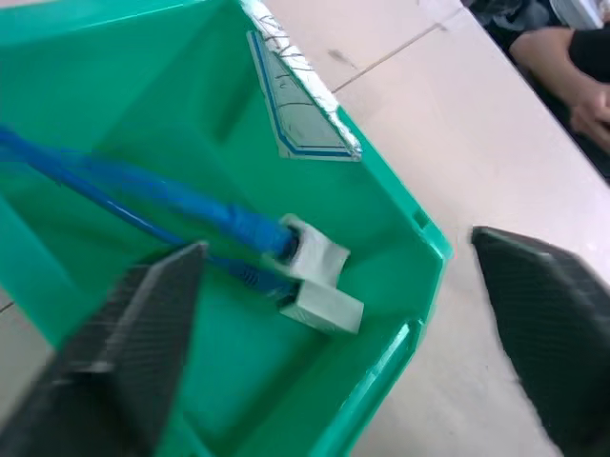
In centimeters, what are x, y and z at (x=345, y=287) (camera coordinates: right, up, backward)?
(2.2, -3.0, -20.0)

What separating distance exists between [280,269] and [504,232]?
0.11 metres

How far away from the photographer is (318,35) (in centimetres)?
31.6

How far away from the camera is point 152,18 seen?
144 millimetres

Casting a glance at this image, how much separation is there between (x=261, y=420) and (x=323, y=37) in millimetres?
293

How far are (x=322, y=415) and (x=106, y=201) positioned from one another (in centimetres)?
11.2

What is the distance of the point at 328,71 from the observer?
0.993 feet

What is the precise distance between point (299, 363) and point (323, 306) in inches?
1.30

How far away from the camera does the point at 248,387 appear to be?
0.576 feet

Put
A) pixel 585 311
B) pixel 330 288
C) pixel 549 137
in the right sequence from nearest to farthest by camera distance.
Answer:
pixel 585 311 → pixel 330 288 → pixel 549 137

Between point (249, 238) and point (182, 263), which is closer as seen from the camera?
point (182, 263)

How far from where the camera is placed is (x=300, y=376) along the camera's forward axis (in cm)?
18.7

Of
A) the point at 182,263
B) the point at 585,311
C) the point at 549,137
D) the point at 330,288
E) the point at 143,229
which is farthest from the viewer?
the point at 549,137

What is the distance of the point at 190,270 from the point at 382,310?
126 mm

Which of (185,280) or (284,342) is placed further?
(284,342)

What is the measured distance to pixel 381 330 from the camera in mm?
178

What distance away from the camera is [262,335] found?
0.618 ft

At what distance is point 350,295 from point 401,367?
0.157 feet

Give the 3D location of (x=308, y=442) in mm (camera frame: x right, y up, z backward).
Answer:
(1, -74, -131)

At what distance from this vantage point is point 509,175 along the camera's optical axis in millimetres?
366

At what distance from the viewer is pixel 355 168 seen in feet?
0.54

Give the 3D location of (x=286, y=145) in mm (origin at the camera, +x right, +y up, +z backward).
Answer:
(-9, 41, -182)

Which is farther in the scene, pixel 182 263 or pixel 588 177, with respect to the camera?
pixel 588 177
